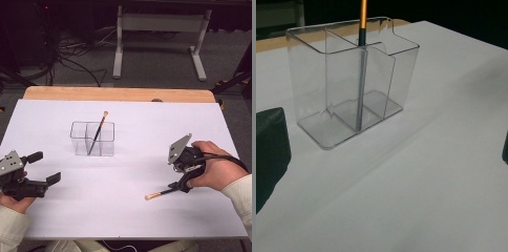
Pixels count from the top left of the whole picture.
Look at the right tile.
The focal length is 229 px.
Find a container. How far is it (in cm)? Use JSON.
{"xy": [353, 79], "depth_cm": 20.0}
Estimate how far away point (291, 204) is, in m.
0.180
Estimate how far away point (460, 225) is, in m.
0.186
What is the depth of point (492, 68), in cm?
46.5
